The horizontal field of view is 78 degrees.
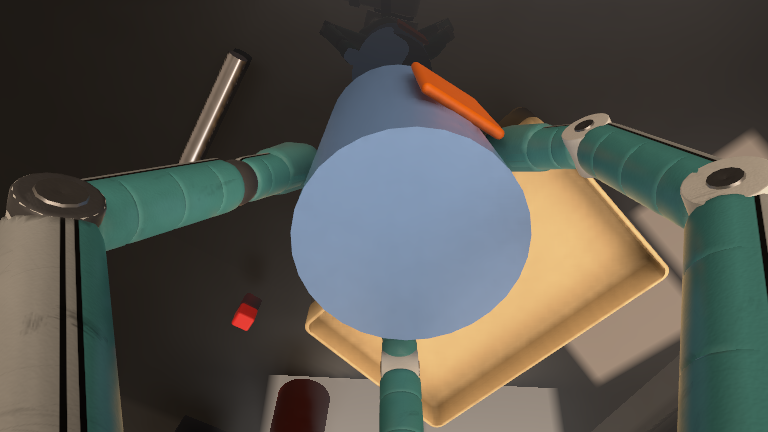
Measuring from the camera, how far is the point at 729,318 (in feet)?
0.199

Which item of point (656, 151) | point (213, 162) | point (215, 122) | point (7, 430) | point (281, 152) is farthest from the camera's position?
point (215, 122)

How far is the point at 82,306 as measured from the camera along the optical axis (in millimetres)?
66

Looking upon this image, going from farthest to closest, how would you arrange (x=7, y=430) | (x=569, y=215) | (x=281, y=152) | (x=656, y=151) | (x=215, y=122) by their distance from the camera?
1. (x=569, y=215)
2. (x=215, y=122)
3. (x=281, y=152)
4. (x=656, y=151)
5. (x=7, y=430)

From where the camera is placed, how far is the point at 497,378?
0.380 metres

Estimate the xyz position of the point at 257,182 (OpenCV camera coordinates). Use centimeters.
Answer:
(-3.5, -0.9, 13.2)

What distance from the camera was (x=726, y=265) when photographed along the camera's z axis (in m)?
0.067

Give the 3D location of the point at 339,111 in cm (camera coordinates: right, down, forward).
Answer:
(-1.6, -3.7, 16.9)

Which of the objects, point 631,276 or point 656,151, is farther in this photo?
point 631,276

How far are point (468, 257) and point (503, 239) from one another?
0.034ft

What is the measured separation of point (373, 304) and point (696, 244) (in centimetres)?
8.2

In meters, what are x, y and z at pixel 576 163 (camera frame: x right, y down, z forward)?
(0.054, -0.015, 0.133)

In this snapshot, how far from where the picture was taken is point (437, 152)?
0.116m

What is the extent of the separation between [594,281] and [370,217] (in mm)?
290

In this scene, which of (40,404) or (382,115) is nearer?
(40,404)

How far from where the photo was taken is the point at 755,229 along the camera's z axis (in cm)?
7.0

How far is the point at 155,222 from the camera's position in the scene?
0.327 ft

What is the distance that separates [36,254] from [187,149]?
25.3 cm

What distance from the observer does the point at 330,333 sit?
0.369 metres

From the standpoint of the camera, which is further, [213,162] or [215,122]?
[215,122]

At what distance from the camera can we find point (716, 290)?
65mm

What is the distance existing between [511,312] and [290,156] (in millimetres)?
274
